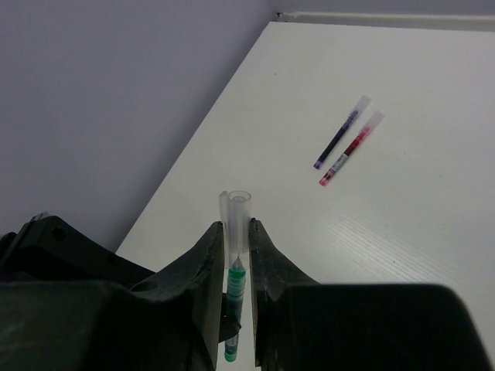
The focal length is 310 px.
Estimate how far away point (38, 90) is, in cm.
53.5
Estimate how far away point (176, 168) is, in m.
0.708
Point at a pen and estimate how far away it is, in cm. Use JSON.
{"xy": [375, 119], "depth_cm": 46.3}
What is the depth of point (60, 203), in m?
0.646
